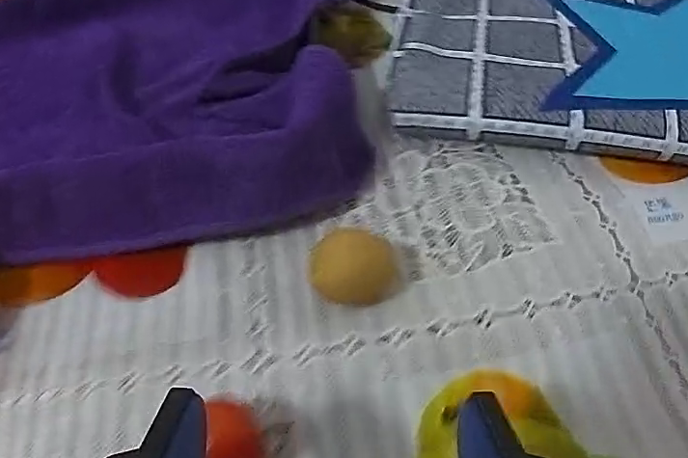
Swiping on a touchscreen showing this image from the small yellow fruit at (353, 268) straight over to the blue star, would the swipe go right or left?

right

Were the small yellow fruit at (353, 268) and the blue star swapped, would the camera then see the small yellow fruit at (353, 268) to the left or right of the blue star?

right

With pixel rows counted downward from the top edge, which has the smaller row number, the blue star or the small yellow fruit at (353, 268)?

the blue star

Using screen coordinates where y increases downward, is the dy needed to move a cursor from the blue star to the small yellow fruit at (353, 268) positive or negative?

positive

